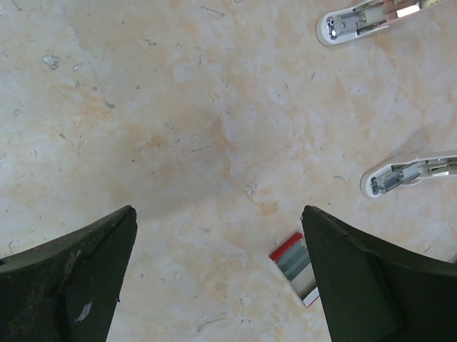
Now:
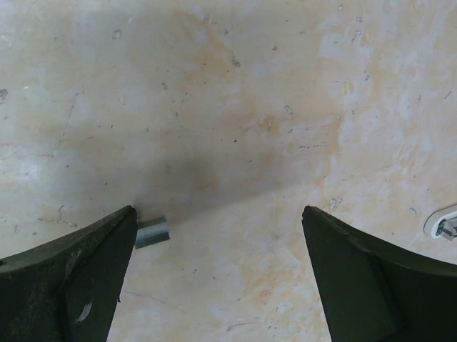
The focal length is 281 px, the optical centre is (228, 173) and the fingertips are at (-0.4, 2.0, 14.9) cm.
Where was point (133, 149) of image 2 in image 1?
[54, 186]
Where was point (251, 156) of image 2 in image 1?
[152, 168]
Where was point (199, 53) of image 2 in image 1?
[80, 107]
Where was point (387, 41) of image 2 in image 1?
[230, 55]
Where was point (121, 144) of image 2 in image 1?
[43, 185]
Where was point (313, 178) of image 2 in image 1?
[217, 172]
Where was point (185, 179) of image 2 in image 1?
[103, 199]
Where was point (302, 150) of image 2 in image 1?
[196, 153]
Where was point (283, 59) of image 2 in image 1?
[147, 92]
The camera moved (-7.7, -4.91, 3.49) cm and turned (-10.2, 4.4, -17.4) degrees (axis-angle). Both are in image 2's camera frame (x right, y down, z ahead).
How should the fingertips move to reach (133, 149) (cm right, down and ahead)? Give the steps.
In image 1: (54, 186)
Lens distortion: small
Without the rotation = (54, 186) rotated by (10.2, -4.4, 17.4) degrees = (30, 75)
Disparity in x = 30 - 133 = -103 px
Pixels from centre = 30 - 228 = -198 px
Depth = (focal length * move right - pixels from centre * move ahead) / disparity = (281 * (-7.7) - (-198) * 3.49) / (-103) = (-2163.7 - (-691.02)) / (-103) = -1472.68 / (-103) = 14.3 cm
Right of the camera = (x - centre x) * depth / focal length = (133 - 228) * 14.3 / 281 = -4.8 cm
Down from the camera = (y - centre y) * depth / focal length = (149 - 173) * 14.3 / 281 = -1.2 cm
From the fingertips = (right, down, depth) - fingertips = (-4.8, -1.2, 14.3) - (-0.4, 2.0, 14.9) = (-4.4, -3.2, -0.6) cm
Would closing now pinch that exact spot? no
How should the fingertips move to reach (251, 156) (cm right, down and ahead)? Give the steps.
In image 1: (152, 168)
Lens distortion: small
Without the rotation = (152, 168) rotated by (10.2, -4.4, 17.4) degrees = (139, 90)
Disparity in x = 139 - 251 = -112 px
Pixels from centre = 139 - 228 = -89 px
Depth = (focal length * move right - pixels from centre * move ahead) / disparity = (281 * (-7.7) - (-89) * 3.49) / (-112) = (-2163.7 - (-310.61)) / (-112) = -1853.09 / (-112) = 16.5 cm
Right of the camera = (x - centre x) * depth / focal length = (251 - 228) * 16.5 / 281 = 1.4 cm
Down from the camera = (y - centre y) * depth / focal length = (156 - 173) * 16.5 / 281 = -1.0 cm
From the fingertips = (right, down, depth) - fingertips = (1.4, -1.0, 16.5) - (-0.4, 2.0, 14.9) = (1.8, -3.0, 1.6) cm
Would closing now pinch that exact spot? no
